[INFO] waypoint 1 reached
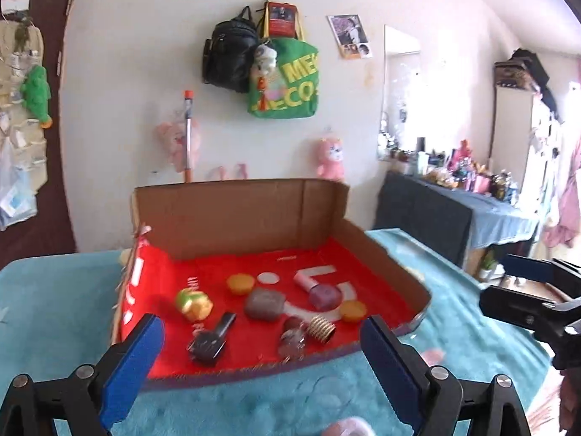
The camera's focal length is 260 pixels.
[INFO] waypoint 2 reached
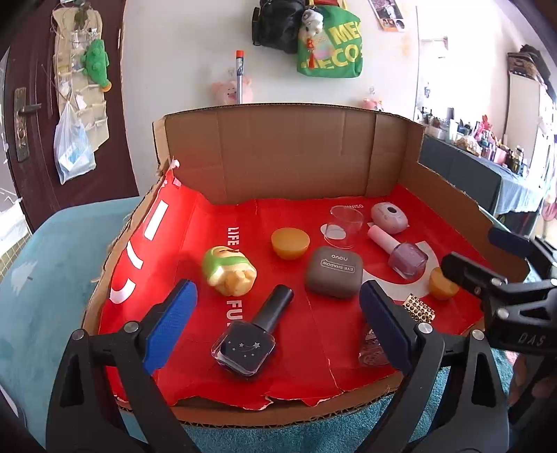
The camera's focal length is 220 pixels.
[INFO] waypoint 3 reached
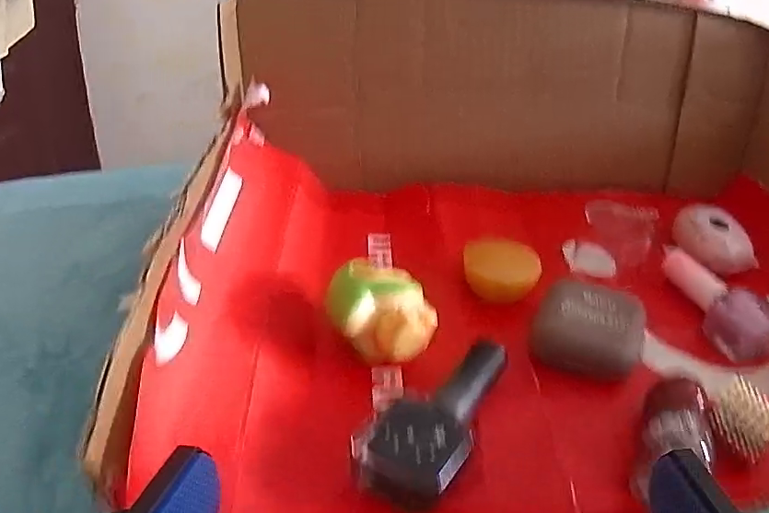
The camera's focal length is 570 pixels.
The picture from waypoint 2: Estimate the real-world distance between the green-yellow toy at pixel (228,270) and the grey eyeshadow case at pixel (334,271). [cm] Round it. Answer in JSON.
{"result_cm": 8}
